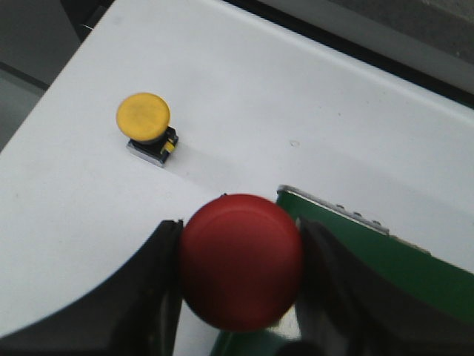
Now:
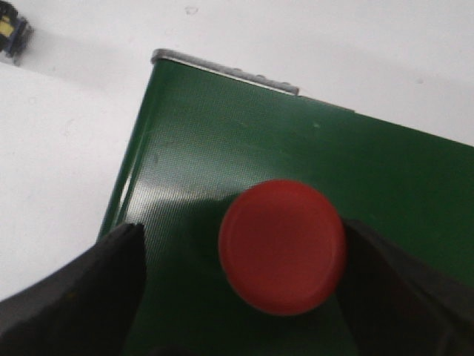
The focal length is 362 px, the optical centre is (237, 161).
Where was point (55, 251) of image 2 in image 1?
hidden
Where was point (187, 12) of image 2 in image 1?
[292, 144]
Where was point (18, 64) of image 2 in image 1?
[163, 167]
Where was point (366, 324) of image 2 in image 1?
on the gripper
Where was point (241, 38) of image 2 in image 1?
[331, 169]
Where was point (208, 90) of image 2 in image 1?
[320, 220]
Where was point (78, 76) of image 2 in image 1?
[205, 182]
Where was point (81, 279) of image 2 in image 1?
on the gripper
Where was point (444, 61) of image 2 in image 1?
out of view
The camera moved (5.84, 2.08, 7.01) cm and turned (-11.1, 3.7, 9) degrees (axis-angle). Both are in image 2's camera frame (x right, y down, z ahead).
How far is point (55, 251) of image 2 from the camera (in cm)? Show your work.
Same point in image 1: hidden, so can't triangulate
Depth by eye ≈ 23.7 cm
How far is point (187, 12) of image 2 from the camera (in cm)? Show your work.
Same point in image 1: (292, 144)
Lens distortion: small
Without the rotation = (292, 144) rotated by (11.1, -3.7, -9) degrees = (261, 66)
Disparity in x = 261 − 187 = 74 px
Pixels from centre = 261 − 237 = 24 px
Depth = (focal length × move right − pixels from centre × move ahead) ÷ disparity = (362 × 5.84 − 24 × 7.01) ÷ 74 = (2114.08 − 168.24) ÷ 74 = 1945.84 ÷ 74 = 26.3 cm
